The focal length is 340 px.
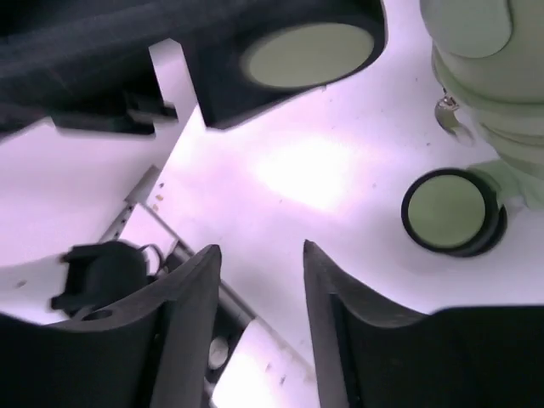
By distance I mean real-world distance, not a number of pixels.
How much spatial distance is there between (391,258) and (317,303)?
0.19m

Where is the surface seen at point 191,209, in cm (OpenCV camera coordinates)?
(-12.1, 0.5, 49.8)

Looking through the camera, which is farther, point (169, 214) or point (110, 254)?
point (169, 214)

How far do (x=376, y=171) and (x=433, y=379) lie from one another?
28.7cm

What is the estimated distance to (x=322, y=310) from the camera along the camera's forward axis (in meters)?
0.09

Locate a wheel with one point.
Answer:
(446, 211)

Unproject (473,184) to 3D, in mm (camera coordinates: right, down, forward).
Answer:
(124, -13, 208)

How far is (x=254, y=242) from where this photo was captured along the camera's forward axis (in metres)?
0.38

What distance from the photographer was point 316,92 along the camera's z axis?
40.1cm

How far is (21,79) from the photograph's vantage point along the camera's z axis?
8.4cm

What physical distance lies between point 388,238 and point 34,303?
31.1 cm

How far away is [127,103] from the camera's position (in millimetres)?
137

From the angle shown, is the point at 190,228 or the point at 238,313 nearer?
the point at 238,313

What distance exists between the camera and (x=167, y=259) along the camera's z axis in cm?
48.9

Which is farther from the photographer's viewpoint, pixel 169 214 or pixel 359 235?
pixel 169 214

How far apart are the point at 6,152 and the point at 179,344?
1.955ft

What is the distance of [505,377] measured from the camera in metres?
0.03

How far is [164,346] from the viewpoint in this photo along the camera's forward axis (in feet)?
0.24
